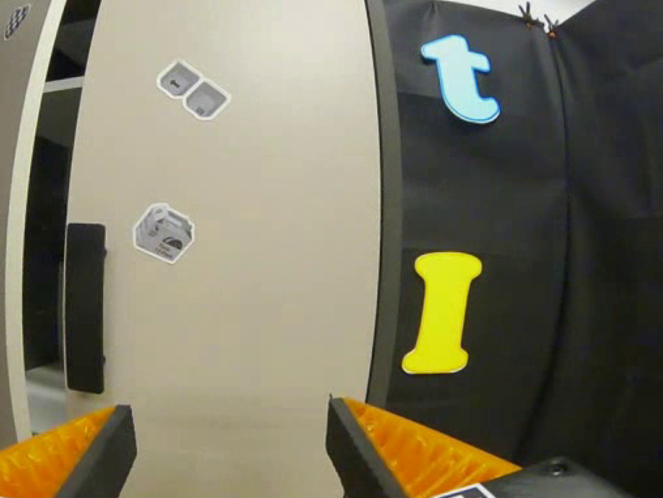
Depth of the surface at (259,235) from the viewer (m)? Round it. 0.32
Depth of the surface at (483,29) from the viewer (m)? Round it. 0.97
Depth of the surface at (272,54) from the viewer (m)? Round it. 0.33
Depth of the surface at (171,364) from the viewer (m)? Round it. 0.31
Depth of the surface at (138,24) from the viewer (m)? Round it. 0.32
Depth of the surface at (262,251) from the viewer (m)? Round it. 0.32
please estimate depth for the surface at (402,460)
Report lengths in m. Round it. 0.11
How far is the surface at (138,24) located from the surface at (272,54) (m)? Round it. 0.14
